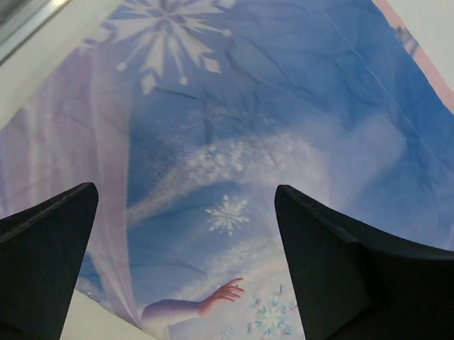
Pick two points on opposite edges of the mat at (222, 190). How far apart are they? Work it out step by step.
Actual size ≈ 41.2 cm
Edges: (107, 308), (395, 14)
Apparent size = √((395 − 107)² + (308 − 14)²) = 412 px
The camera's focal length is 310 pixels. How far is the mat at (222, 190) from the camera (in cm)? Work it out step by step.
Depth = focal length × actual size ÷ apparent size = 310 × 41.2 ÷ 412 = 31.0 cm
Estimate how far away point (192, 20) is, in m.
0.271
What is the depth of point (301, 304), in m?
0.112
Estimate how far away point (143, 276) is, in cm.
29.0
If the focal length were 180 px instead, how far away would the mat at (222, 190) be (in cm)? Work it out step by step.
Depth = focal length × actual size ÷ apparent size = 180 × 41.2 ÷ 412 = 18.0 cm
